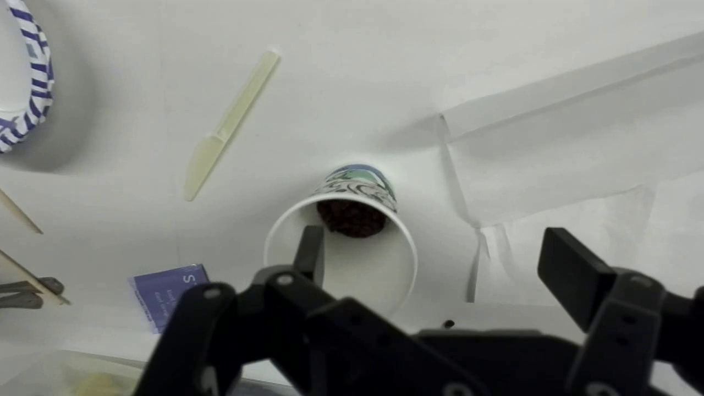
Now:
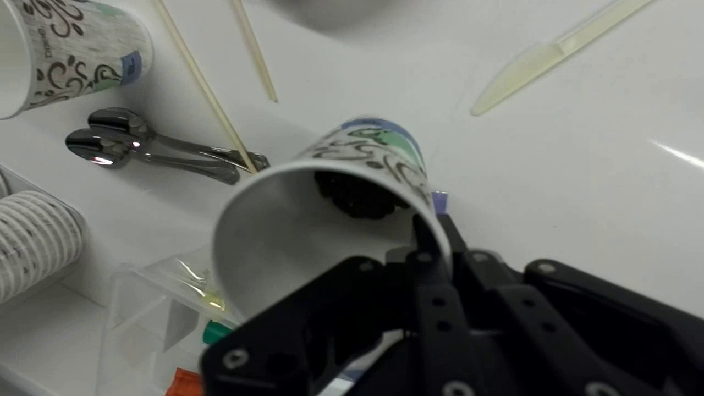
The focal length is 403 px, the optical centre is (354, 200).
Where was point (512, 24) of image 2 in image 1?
[179, 130]
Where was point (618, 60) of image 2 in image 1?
[261, 135]
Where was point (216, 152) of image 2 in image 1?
[11, 286]
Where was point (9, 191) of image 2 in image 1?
out of view
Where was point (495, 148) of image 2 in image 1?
[216, 219]
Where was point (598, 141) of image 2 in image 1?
[281, 194]
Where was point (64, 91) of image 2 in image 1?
out of view
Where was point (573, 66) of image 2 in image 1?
[235, 147]
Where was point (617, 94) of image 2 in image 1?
[274, 159]
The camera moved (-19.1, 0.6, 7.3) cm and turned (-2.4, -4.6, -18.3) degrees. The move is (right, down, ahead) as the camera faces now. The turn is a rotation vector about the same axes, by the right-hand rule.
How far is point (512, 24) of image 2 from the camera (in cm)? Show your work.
Match in image 1: (179, 130)
Lens distortion: small
Without the rotation = (179, 130) rotated by (2.4, 4.6, 18.3) degrees = (247, 69)
Shift in x = 247 − 512 = -265 px
Pixels from centre = 247 − 354 = -107 px
Depth = (focal length × move right − pixels from centre × move ahead) / shift = (403 × (-19.1) − (-107) × 7.3) / (-265) = (-7697.3 − (-781.1)) / (-265) = -6916.2 / (-265) = 26.1 cm
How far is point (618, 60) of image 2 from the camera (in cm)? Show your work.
Match in image 1: (261, 135)
Lens distortion: small
Without the rotation = (261, 135) rotated by (2.4, 4.6, 18.3) degrees = (321, 98)
Shift in x = 321 − 618 = -297 px
Pixels from centre = 321 − 354 = -33 px
Depth = (focal length × move right − pixels from centre × move ahead) / shift = (403 × (-19.1) − (-33) × 7.3) / (-297) = (-7697.3 − (-240.9)) / (-297) = -7456.4 / (-297) = 25.1 cm
